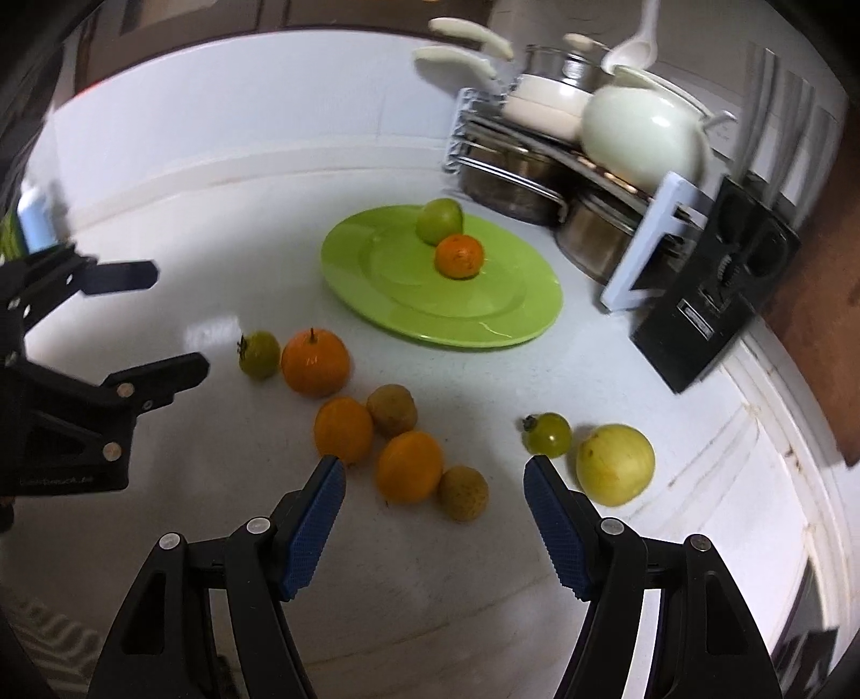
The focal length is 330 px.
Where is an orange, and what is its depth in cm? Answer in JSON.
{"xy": [410, 462], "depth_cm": 15.0}
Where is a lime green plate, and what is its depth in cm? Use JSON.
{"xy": [377, 265], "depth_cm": 28.4}
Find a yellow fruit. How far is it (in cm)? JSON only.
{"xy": [464, 491], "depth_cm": 15.2}
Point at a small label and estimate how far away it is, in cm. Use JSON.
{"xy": [691, 314], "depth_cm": 23.7}
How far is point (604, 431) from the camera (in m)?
0.173
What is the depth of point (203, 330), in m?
0.206
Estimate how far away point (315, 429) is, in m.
0.161
